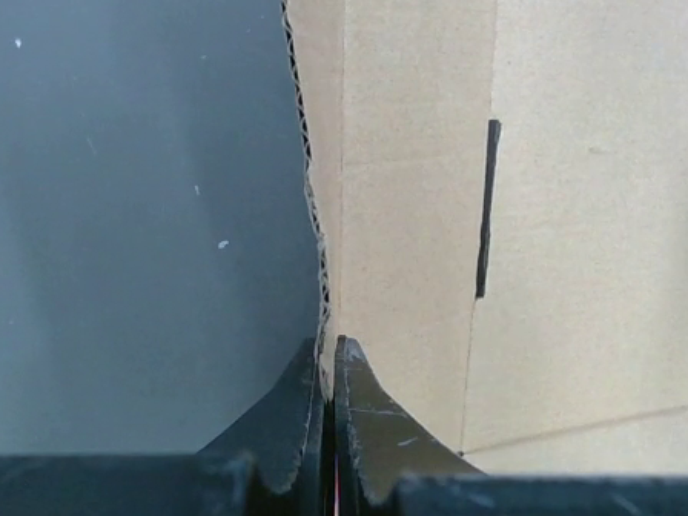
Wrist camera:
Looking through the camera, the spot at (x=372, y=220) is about 168 mm away.
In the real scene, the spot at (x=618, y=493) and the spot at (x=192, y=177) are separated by 209 mm, point to point.
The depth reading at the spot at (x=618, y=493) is 33 mm.
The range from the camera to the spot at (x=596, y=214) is 208 mm.
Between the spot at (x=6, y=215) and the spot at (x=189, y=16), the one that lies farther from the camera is the spot at (x=189, y=16).
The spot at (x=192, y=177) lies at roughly 224 mm from the camera.
